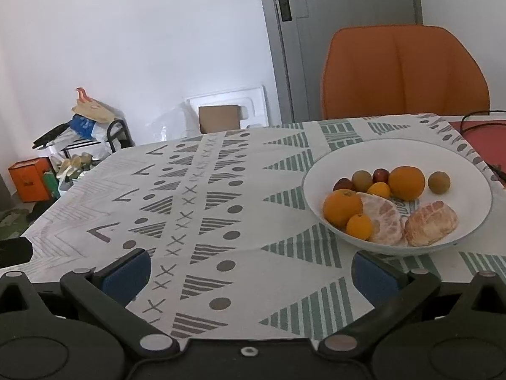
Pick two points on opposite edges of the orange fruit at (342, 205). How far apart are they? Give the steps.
True size ≈ 3.8 cm
Opposite edges: (327, 220), (356, 193)
Apparent size = sqrt((356 - 327)^2 + (220 - 193)^2) = 40 px
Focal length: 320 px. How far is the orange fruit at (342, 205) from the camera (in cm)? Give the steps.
Distance = focal length * true size / apparent size = 320 * 3.8 / 40 = 30.4 cm
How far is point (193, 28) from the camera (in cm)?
165.5
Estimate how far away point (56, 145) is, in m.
1.863
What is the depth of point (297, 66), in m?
1.682
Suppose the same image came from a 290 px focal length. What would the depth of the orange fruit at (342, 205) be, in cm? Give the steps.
Distance = focal length * true size / apparent size = 290 * 3.8 / 40 = 27.6 cm
